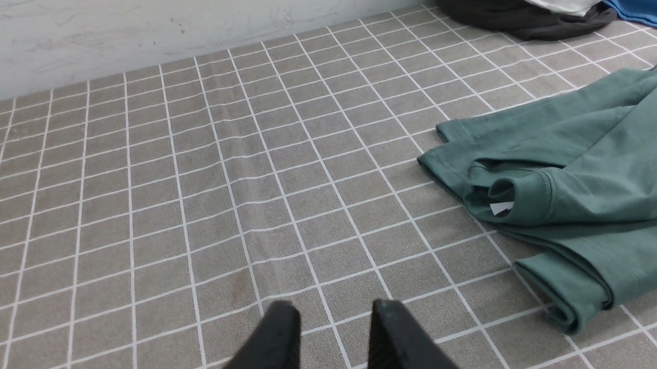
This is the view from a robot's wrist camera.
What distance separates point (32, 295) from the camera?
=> 46.2 cm.
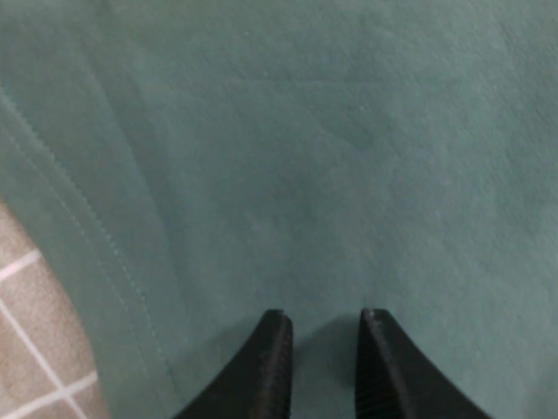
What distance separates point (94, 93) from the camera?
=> 14.3 cm.
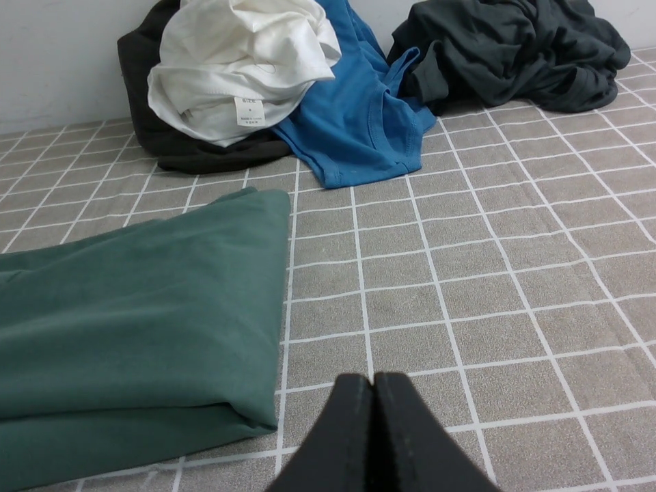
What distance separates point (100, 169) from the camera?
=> 64.1 cm.
